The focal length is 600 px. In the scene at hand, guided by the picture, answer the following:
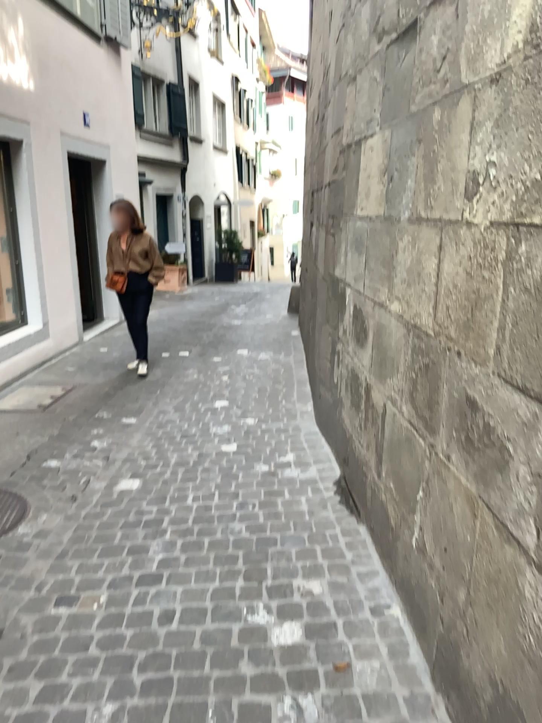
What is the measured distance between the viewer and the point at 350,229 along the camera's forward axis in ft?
10.4

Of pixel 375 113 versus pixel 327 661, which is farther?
pixel 375 113

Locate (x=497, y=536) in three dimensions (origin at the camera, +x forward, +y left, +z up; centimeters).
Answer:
(143, -54, -43)

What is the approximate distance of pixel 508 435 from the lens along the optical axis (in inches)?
54.3

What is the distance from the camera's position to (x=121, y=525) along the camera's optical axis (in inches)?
111

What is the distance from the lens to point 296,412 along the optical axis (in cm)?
439

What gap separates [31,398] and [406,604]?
371 cm

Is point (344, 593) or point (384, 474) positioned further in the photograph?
point (384, 474)

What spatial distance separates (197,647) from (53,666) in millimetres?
462

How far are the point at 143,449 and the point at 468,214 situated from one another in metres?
2.70

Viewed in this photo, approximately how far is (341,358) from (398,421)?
116 centimetres

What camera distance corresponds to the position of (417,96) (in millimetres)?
2039

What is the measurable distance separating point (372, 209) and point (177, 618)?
5.99 ft

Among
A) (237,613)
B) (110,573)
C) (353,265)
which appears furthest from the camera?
(353,265)

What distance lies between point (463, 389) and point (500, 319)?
0.28 meters

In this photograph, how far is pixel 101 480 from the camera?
10.8 ft

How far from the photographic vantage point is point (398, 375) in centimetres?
226

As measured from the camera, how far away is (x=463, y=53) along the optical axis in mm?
1646

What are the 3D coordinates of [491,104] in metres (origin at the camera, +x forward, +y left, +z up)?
(1.47, -0.54, 0.61)

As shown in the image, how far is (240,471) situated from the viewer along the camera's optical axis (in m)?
3.36

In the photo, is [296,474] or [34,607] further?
[296,474]

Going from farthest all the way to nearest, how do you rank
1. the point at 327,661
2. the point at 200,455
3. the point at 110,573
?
the point at 200,455
the point at 110,573
the point at 327,661

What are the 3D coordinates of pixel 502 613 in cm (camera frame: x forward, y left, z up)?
(140, -54, -60)
